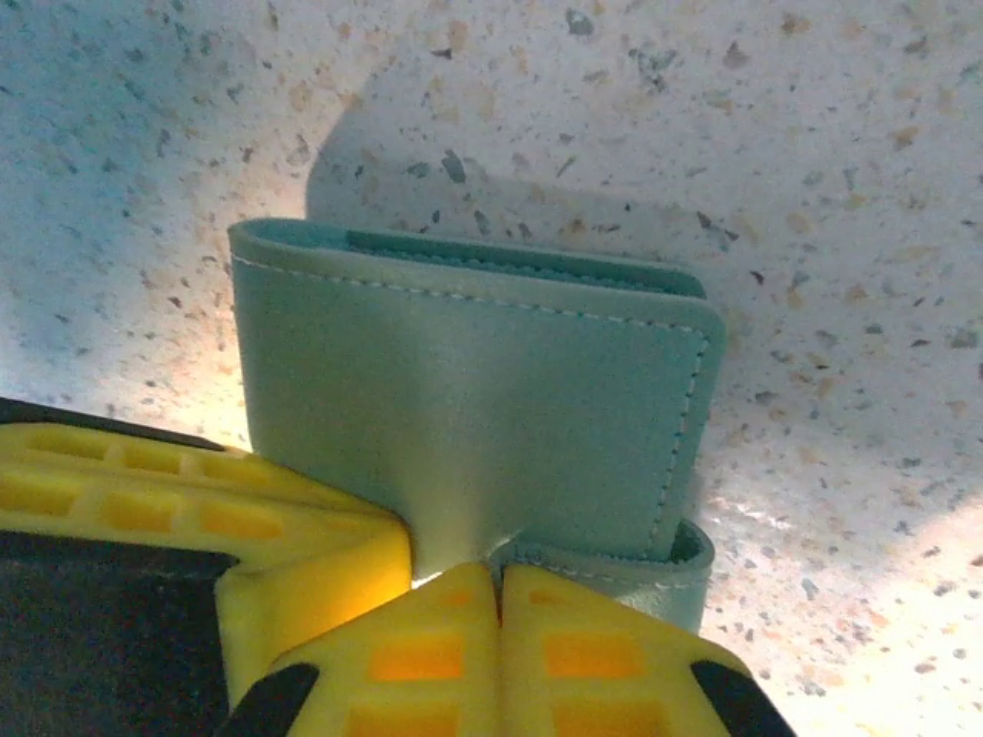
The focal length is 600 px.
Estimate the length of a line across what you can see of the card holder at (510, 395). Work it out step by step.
Physical size ≈ 7.3 cm
Opposite edges: (245, 391), (696, 447)
Size in pixels = sqrt((696 - 245)^2 + (447 - 391)^2) = 454 px
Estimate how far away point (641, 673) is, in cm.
6.2
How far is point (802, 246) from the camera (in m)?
0.084
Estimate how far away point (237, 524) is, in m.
0.082
